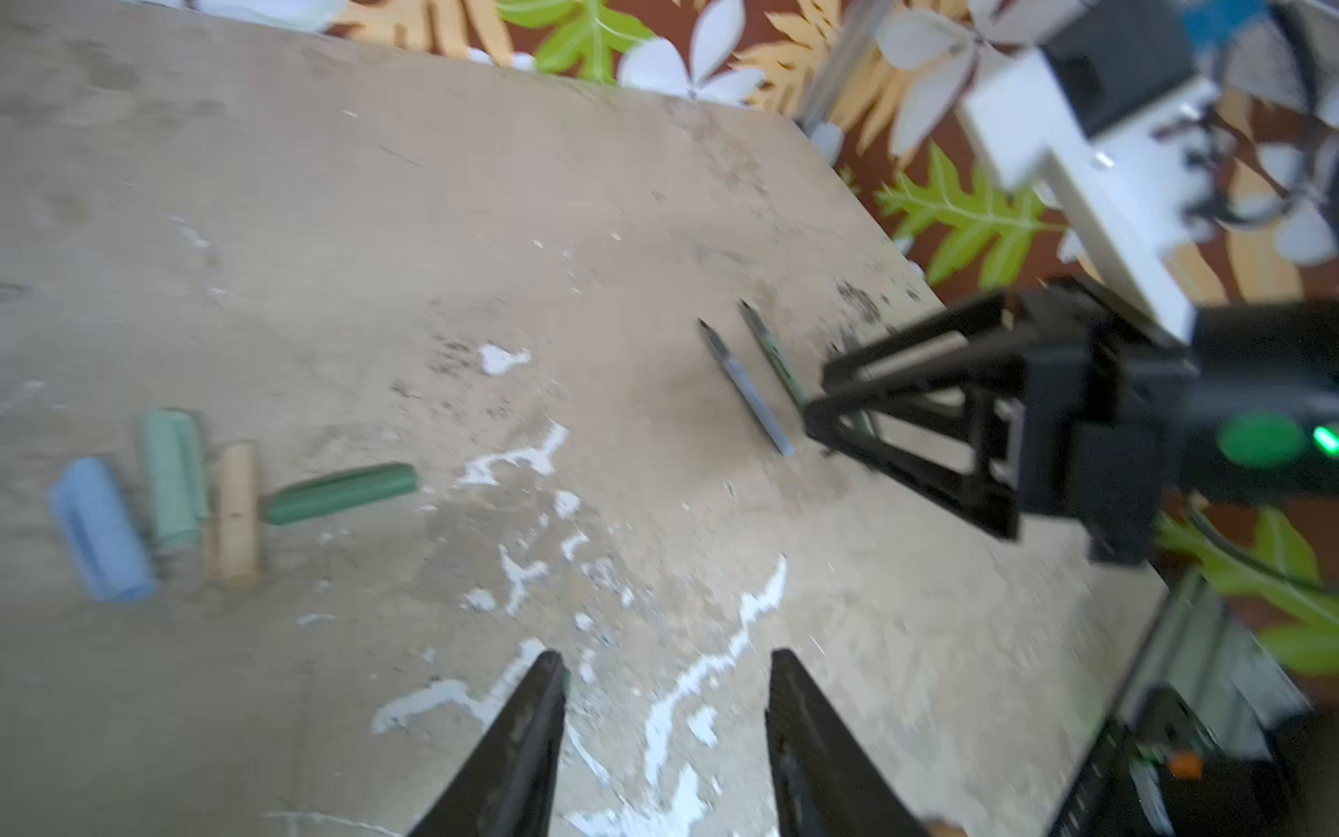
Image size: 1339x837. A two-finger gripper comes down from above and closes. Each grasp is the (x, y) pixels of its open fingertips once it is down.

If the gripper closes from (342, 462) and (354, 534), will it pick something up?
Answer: Yes

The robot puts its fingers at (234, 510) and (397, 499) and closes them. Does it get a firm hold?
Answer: No

